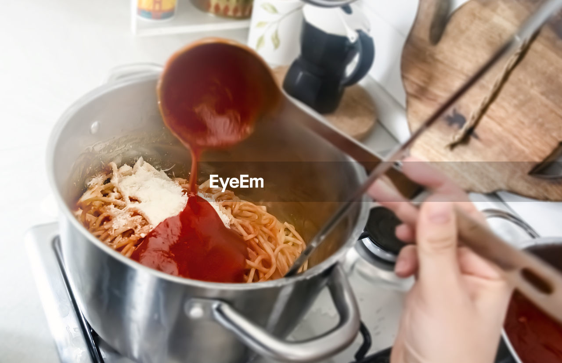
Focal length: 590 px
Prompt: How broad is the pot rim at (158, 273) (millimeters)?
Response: It measures about 197 millimeters.

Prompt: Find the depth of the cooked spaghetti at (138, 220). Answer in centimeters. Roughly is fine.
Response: Roughly 52 centimeters.

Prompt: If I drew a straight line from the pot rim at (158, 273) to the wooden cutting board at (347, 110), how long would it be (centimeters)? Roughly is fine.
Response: They're about 40 centimeters apart.

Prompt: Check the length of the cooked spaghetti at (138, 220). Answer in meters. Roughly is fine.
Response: Roughly 0.21 meters at its longest.

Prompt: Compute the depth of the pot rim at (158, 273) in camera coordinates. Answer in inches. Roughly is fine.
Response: Depth: 14 inches.

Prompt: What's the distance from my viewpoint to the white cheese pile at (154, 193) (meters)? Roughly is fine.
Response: Its depth is about 0.54 meters.

